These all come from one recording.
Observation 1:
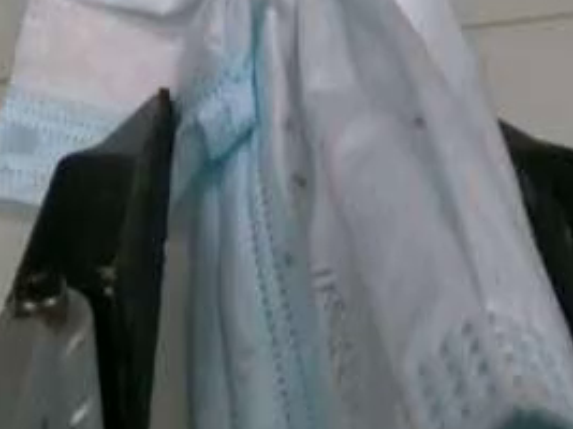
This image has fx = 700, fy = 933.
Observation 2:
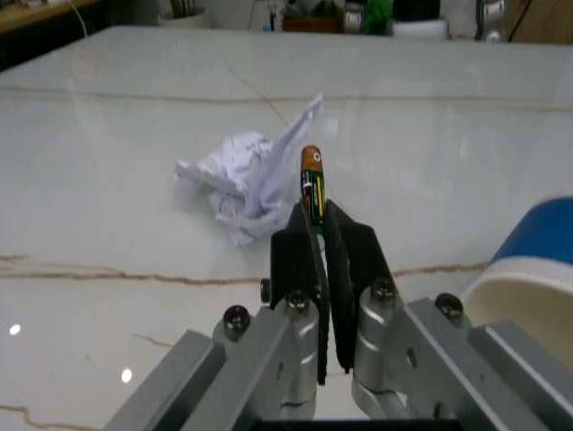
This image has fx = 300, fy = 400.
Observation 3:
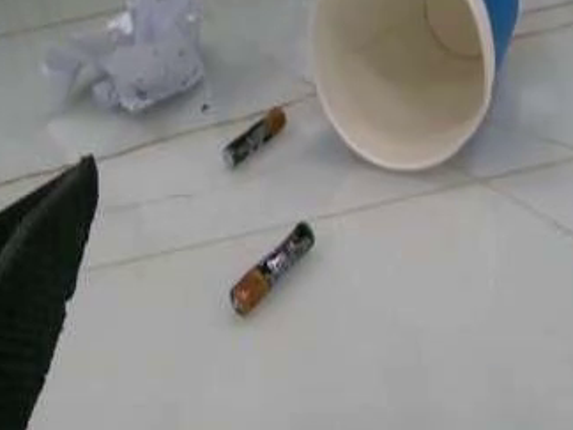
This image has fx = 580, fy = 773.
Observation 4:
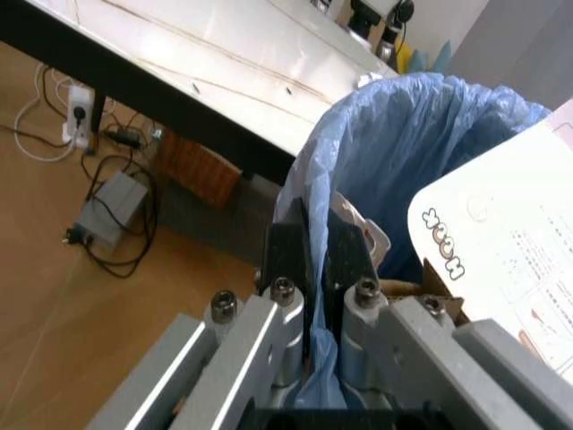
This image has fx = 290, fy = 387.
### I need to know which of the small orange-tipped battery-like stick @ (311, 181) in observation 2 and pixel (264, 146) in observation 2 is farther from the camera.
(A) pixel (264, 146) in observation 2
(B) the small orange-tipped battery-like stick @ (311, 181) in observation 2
A

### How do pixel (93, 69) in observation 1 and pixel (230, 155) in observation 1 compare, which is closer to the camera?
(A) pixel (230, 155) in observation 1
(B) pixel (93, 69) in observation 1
A

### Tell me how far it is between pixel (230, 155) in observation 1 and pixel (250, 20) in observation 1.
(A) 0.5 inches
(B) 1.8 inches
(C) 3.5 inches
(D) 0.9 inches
D

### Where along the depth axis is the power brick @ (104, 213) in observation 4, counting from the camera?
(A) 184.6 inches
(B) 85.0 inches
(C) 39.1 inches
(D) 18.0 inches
C

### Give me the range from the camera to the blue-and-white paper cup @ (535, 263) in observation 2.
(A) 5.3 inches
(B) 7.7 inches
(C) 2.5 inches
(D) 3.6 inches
A

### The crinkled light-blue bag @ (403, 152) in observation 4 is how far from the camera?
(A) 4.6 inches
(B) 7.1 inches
B

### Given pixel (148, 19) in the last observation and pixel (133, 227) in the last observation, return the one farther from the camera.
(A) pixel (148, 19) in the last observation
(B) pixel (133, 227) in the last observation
B

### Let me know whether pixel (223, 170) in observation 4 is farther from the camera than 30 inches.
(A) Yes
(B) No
A

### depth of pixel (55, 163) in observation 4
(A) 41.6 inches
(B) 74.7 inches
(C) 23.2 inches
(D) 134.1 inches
A

